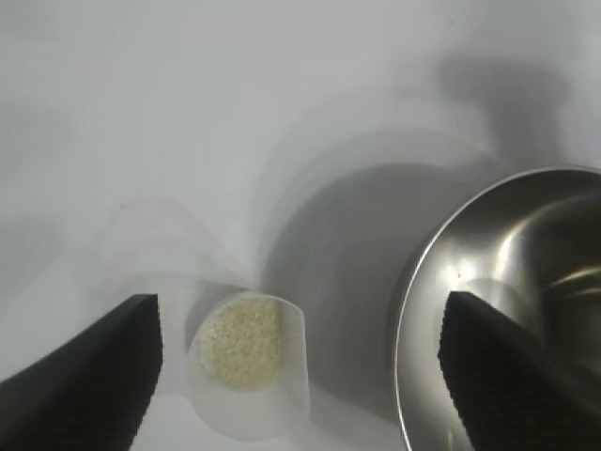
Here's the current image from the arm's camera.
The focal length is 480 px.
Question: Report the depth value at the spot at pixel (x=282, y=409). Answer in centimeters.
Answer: 33.7 centimeters.

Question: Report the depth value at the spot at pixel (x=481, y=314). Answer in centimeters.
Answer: 10.6 centimeters.

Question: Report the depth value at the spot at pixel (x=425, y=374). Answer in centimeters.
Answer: 34.5 centimeters.

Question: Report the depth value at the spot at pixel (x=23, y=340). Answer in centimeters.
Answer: 30.3 centimeters.

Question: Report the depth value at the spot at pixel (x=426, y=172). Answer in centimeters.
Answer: 37.1 centimeters.

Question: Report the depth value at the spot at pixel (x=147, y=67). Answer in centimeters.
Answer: 32.7 centimeters.

